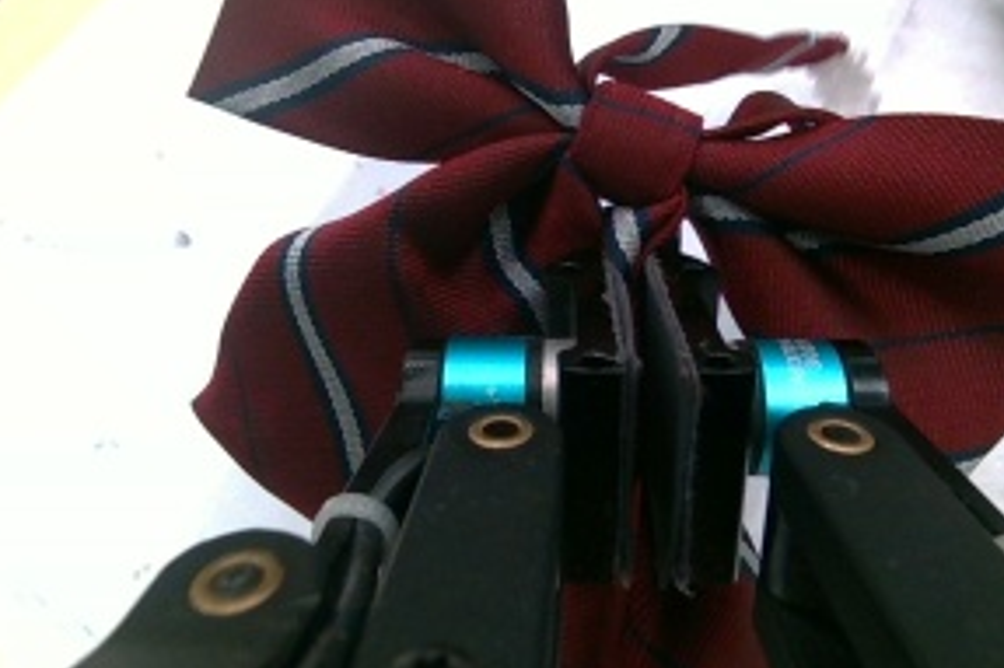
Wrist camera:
If this photo is mirrored horizontally, which side of the knot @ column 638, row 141 will the necktie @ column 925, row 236 be on, left or right?
A) left
B) right
A

If the necktie were moved slightly rightward in the frame, would it get farther from the knot in the image?
A) no
B) yes
B

